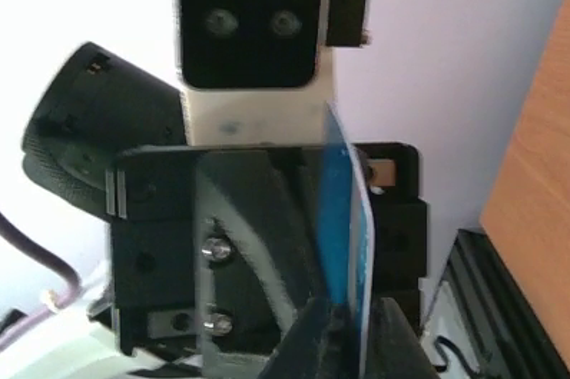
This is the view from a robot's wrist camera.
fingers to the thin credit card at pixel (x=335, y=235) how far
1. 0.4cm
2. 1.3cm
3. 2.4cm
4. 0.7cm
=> 3. 2.4cm
